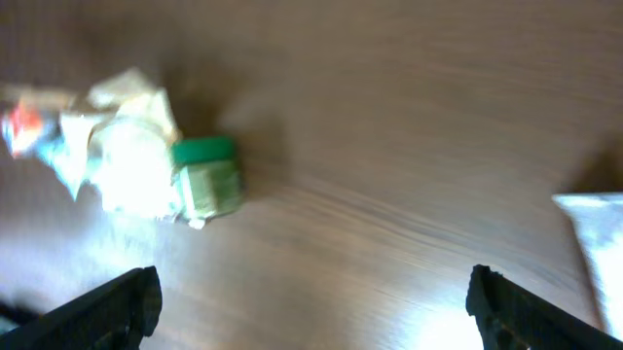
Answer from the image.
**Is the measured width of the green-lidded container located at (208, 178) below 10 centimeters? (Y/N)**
Y

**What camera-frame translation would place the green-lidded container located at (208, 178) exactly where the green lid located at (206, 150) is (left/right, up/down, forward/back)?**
left by 0.7 centimeters, then up by 3.0 centimeters, then forward by 1.4 centimeters

